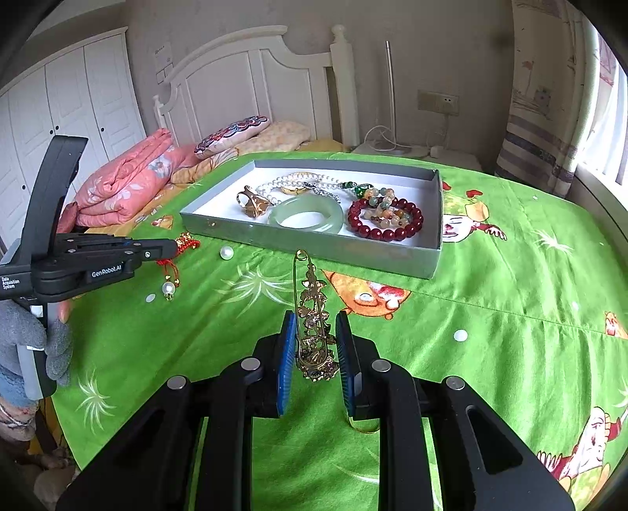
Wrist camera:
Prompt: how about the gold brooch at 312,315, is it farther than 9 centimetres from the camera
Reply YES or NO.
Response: YES.

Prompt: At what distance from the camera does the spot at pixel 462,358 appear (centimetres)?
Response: 12.6

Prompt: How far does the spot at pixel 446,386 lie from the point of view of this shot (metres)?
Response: 0.061

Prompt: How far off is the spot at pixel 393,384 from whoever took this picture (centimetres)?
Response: 6.6

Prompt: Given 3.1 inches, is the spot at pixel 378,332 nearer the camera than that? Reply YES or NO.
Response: NO.

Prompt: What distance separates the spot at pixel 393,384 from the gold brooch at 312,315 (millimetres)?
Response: 64

